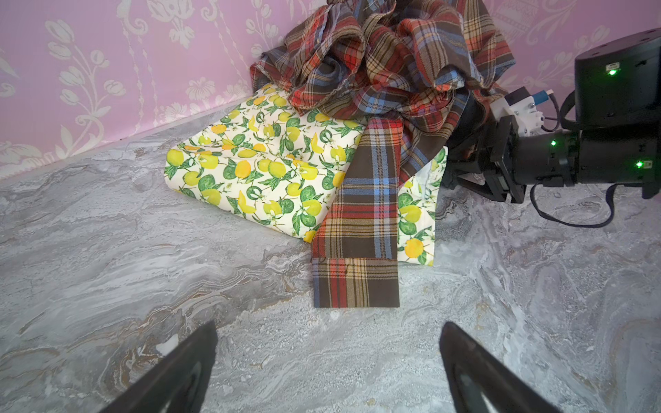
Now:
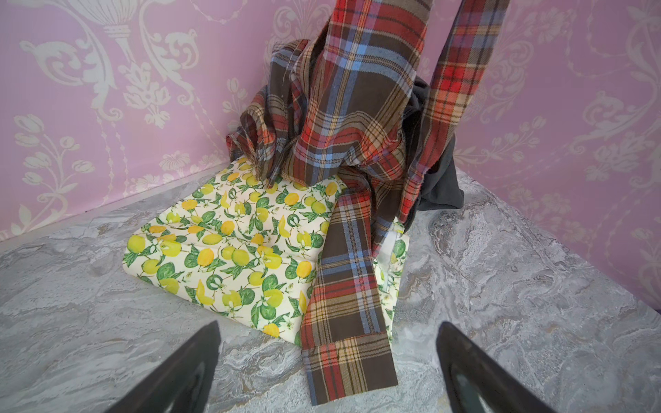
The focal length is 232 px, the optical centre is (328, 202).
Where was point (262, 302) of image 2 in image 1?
[302, 211]
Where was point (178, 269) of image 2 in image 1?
[218, 181]
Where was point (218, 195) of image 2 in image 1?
[245, 119]
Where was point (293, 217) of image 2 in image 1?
[326, 133]
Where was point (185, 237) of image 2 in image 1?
[220, 153]
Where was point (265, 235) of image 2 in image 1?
[297, 154]
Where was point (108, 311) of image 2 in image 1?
[154, 221]
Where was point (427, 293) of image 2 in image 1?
[463, 215]
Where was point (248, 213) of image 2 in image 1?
[277, 134]
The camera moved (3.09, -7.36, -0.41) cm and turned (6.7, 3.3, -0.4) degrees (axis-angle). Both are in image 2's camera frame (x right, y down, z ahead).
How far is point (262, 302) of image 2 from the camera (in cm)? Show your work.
Same point in image 1: (302, 211)
Lens distortion: small, but non-square pixels can throw off triangulation
Depth: about 30.1 cm
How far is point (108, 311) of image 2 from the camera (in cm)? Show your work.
Same point in image 1: (154, 221)
Lens distortion: small, but non-square pixels can throw off triangulation
Depth: about 29.8 cm
